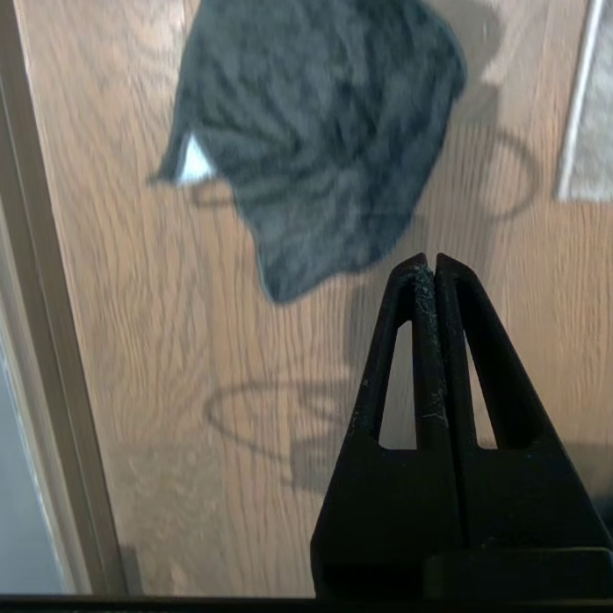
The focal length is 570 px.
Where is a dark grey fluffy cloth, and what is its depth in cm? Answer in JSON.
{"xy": [321, 71], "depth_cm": 41.2}
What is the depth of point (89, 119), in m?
0.427
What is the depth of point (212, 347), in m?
0.519
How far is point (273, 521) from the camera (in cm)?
61.7
